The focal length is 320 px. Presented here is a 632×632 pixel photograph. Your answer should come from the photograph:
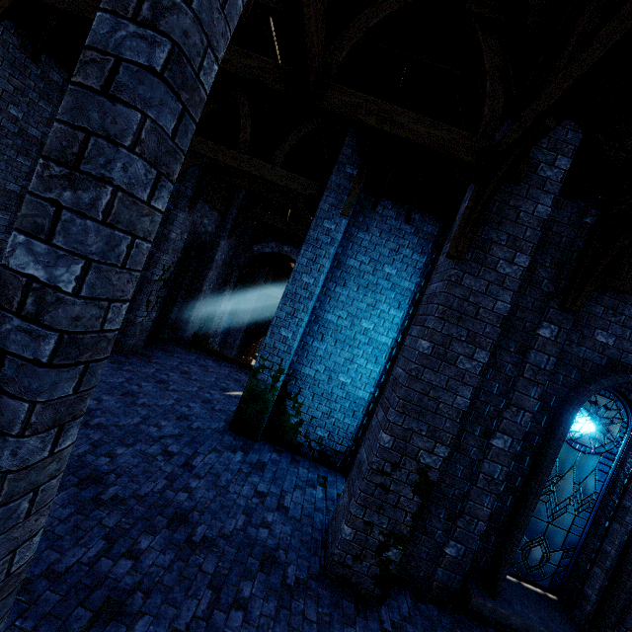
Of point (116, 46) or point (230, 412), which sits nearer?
point (116, 46)

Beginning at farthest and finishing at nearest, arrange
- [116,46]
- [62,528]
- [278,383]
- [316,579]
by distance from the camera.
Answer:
[278,383] > [316,579] > [62,528] > [116,46]

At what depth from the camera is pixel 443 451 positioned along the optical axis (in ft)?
15.6

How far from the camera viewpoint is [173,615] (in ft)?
11.6

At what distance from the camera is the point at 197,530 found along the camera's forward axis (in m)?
4.78

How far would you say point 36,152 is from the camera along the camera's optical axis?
8578 millimetres

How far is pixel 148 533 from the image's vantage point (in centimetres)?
441

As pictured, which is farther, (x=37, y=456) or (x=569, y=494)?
(x=569, y=494)

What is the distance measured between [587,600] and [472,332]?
4876 millimetres

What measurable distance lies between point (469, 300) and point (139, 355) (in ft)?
34.3

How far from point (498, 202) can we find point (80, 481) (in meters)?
7.59

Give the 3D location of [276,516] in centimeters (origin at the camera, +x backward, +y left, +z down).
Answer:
(-578, 71, 367)

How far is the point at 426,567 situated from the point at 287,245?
1464 cm

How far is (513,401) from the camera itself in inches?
202

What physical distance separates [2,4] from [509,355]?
1226 cm

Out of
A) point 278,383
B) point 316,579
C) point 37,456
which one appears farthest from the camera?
point 278,383

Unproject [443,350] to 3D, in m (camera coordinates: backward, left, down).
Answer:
(-4.77, -1.93, 0.51)

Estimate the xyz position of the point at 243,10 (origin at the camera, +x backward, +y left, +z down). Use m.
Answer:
(-2.22, 0.51, -2.15)

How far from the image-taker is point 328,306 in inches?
329

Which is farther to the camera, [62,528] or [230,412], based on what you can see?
[230,412]

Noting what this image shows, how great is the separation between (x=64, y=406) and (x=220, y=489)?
486 cm

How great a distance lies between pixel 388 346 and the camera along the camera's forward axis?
827 centimetres

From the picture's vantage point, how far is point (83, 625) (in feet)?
10.3
